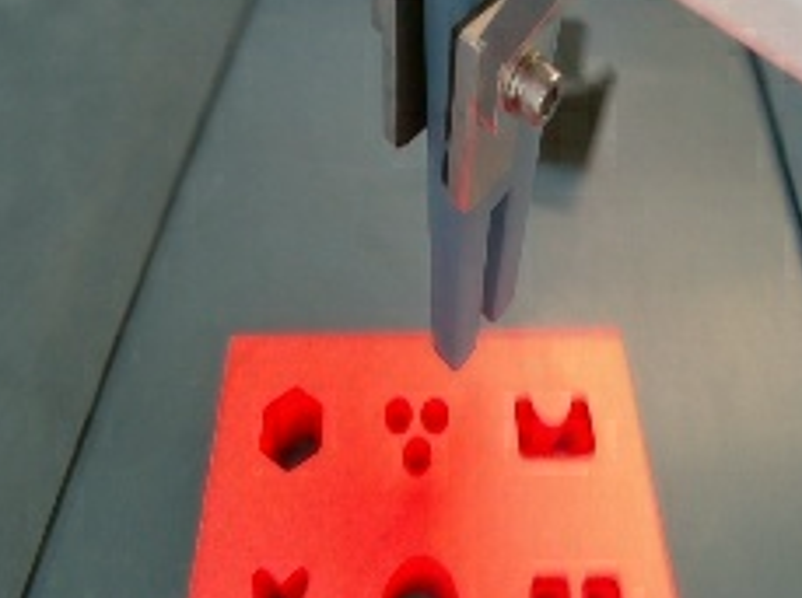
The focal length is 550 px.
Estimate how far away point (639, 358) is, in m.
0.374
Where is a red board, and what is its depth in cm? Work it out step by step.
Location: (351, 477)
Opposite edges: (204, 515), (656, 515)
Size in the image = 656 - 204 = 452 px
Physical size: about 22.7 cm
Distance = focal length * physical size / size in the image = 550 * 22.7 / 452 = 27.6 cm
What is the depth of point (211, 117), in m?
0.473
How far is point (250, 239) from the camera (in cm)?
41.4
